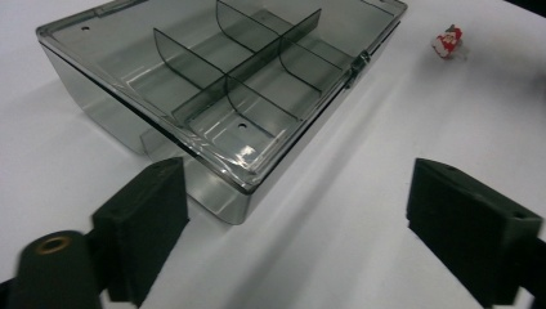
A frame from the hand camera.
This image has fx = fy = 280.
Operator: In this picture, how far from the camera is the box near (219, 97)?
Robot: 17.8 cm
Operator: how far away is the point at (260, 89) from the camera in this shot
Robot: 19.8 cm
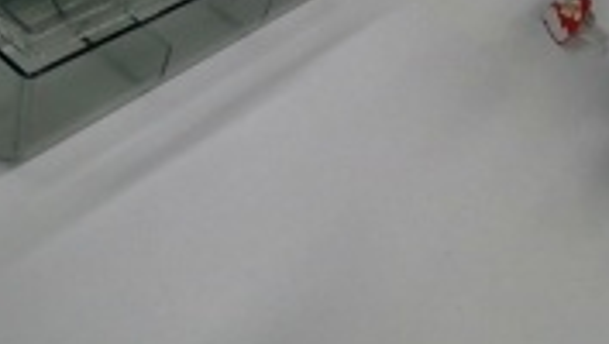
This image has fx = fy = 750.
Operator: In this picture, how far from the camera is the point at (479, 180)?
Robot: 29.6 cm
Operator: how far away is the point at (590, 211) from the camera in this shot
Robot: 30.6 cm
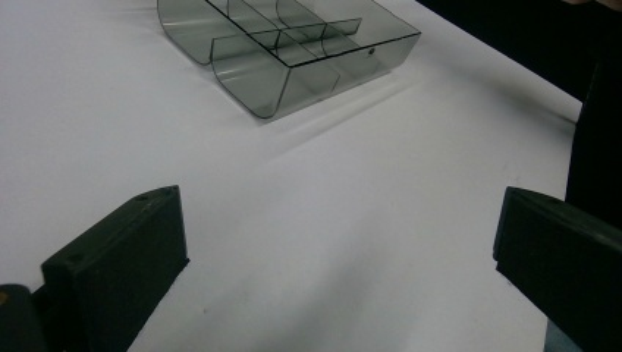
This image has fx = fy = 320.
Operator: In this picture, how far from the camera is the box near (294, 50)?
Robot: 26.3 cm
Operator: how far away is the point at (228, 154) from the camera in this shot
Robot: 17.8 cm
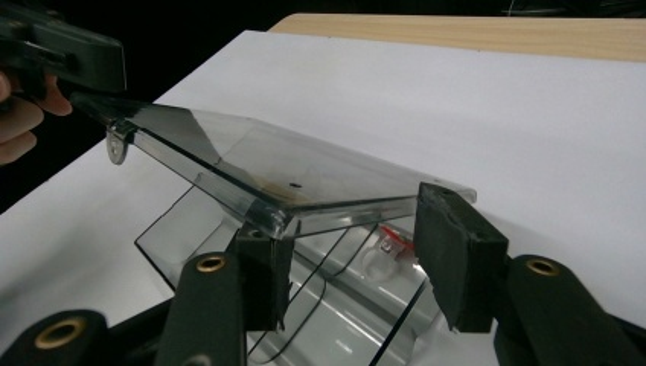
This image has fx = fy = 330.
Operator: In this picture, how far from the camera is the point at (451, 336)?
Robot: 16.5 cm
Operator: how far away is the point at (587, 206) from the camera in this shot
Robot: 18.3 cm
